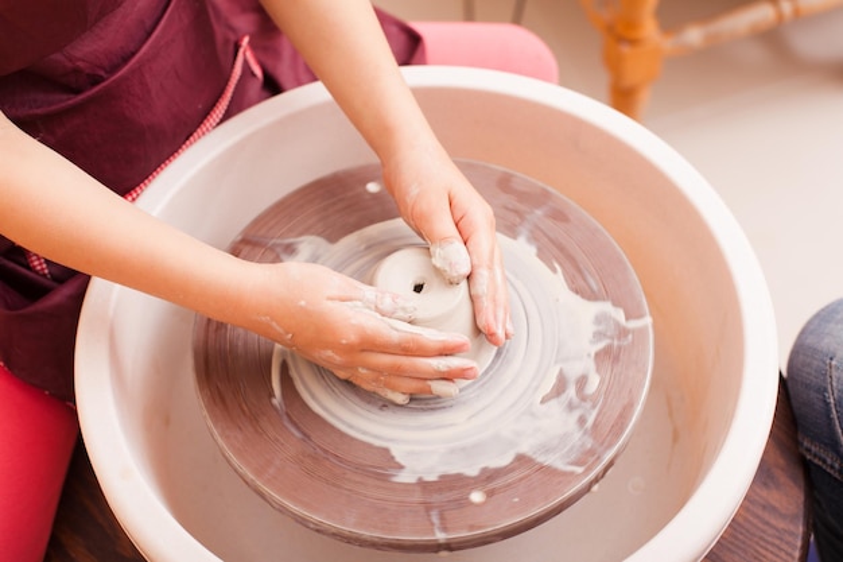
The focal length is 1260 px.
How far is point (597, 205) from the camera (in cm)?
94.3
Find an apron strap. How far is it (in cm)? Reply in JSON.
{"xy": [191, 140], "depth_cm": 90.4}
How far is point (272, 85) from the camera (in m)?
0.976
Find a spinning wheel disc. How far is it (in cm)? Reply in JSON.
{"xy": [436, 441], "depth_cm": 78.2}
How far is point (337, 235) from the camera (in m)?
0.889
